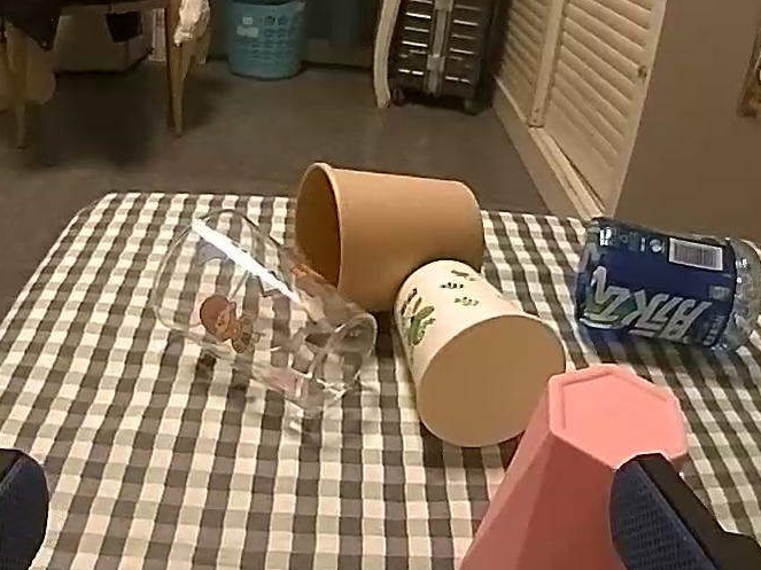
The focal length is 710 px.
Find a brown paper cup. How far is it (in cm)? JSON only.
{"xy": [369, 233], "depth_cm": 36.0}
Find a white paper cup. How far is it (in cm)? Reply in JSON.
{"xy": [483, 362], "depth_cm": 30.1}
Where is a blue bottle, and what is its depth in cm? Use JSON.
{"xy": [643, 285], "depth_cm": 36.9}
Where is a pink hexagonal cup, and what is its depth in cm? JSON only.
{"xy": [541, 569], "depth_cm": 21.2}
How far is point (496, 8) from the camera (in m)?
2.460
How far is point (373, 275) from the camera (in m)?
0.362
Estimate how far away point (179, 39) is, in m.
1.746
